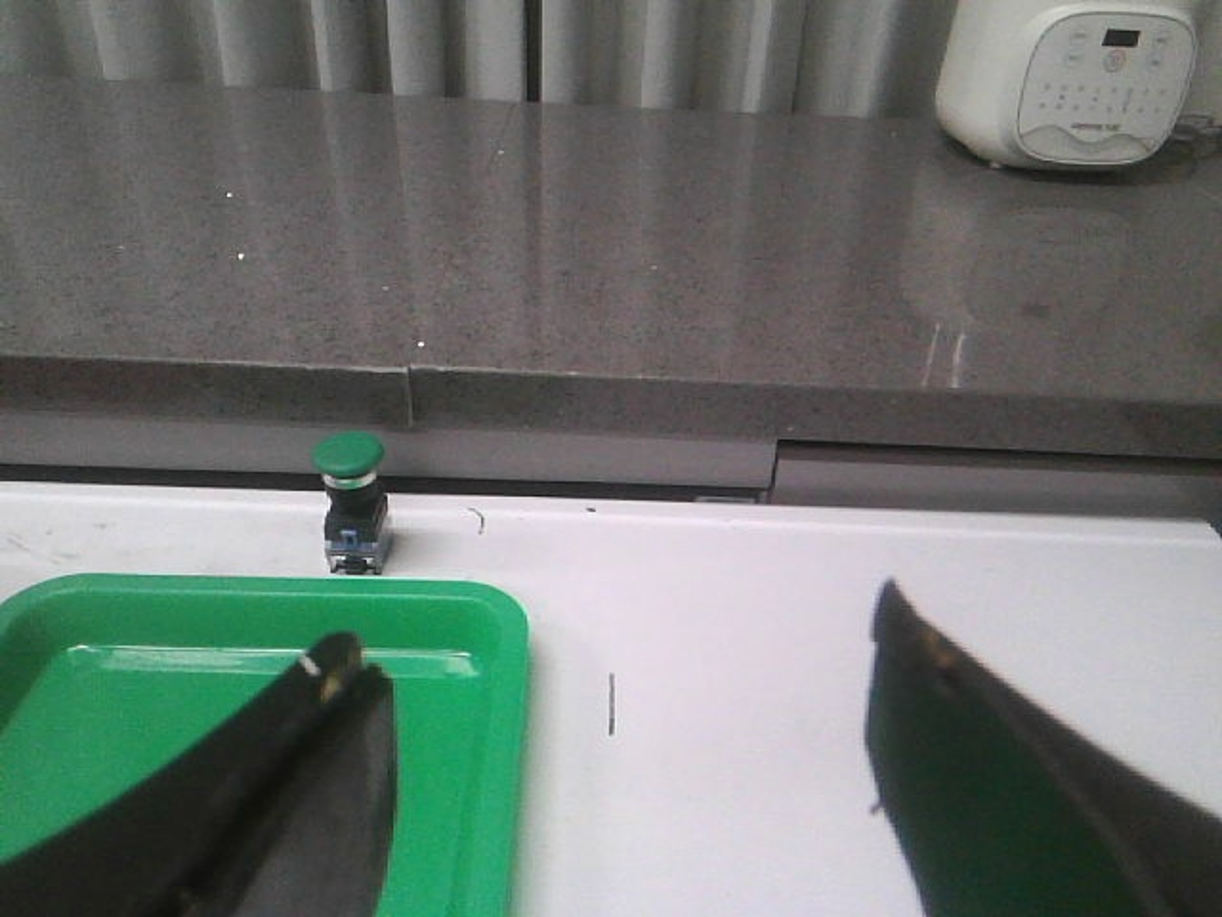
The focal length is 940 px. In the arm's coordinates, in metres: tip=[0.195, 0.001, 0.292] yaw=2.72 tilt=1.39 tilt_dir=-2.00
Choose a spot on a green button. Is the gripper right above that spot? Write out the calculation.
Green button: pixel (350, 499)
Going straight down, the gripper lands: below the image
Offset right in the image ≈ -0.141 m
Offset up in the image ≈ 0.337 m
Image right, in the arm's axes = (cos(yaw), sin(yaw)) = (cos(2.72), sin(2.72)) = (-0.912, 0.409)
Image up, in the arm's axes = (-sin(yaw), cos(yaw)) = (-0.409, -0.912)
Move = offset right × image right + offset up × image up = -0.141 × (-0.912, 0.409) + 0.337 × (-0.409, -0.912) = (-0.009, -0.365) m
Target = tip + move = (0.195, 0.001) + (-0.009, -0.365) = (0.186, -0.364) m
Distance to move = √((-0.009)² + (-0.365)²) = 0.365 m
Lined up (within 0.02 m)? 0.365 ≥ 0.02, so no
